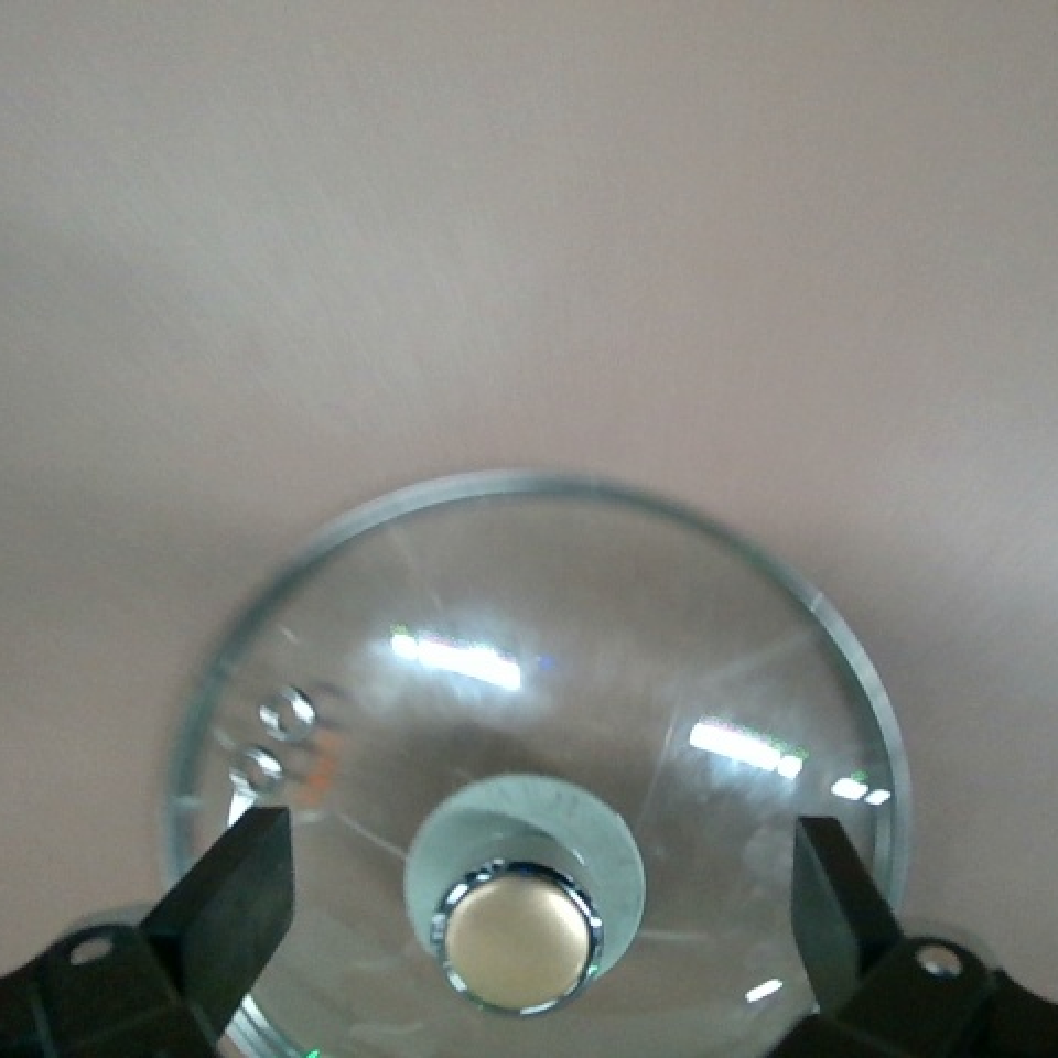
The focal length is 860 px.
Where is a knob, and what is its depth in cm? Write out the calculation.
Pixel: (519, 937)
Edge pixels: (444, 941), (591, 941)
Span in pixels = 591 - 444 = 147 px
Actual span ≈ 3.9 cm
Distance = focal length * actual span / span in pixels = 860 * 3.9 / 147 = 22.8 cm
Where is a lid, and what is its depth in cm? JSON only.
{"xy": [547, 640], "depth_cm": 27.5}
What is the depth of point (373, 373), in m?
0.266
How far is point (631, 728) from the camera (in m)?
0.278
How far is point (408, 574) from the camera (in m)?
0.271
